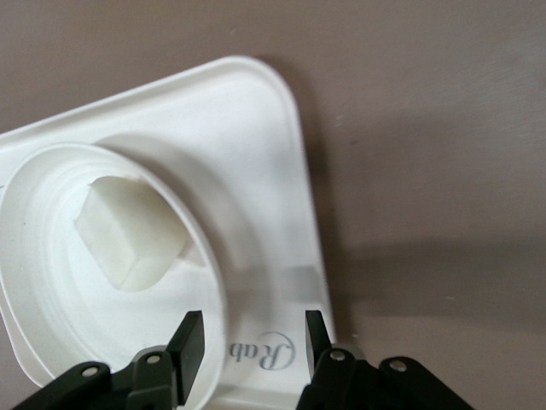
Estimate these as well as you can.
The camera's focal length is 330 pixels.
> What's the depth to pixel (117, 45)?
Roughly 20.2 cm from the viewpoint.
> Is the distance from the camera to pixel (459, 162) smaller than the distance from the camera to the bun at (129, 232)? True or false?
True.
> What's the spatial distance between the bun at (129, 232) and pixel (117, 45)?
roughly 11.9 cm
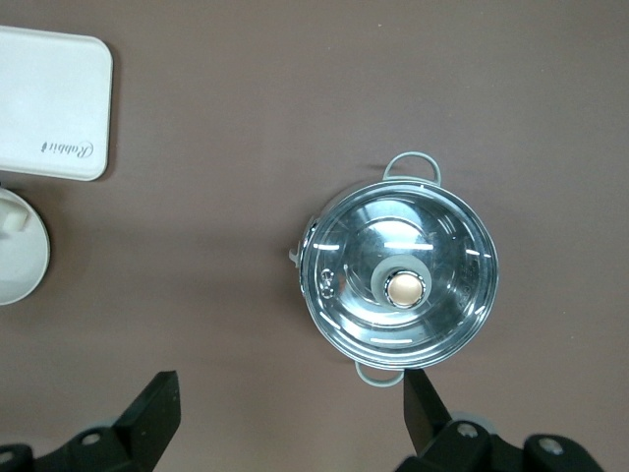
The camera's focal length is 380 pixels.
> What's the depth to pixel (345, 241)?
Roughly 56.8 cm from the viewpoint.
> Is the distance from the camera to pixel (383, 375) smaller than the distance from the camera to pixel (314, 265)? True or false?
False.
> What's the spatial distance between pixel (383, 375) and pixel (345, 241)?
roughly 23.5 cm
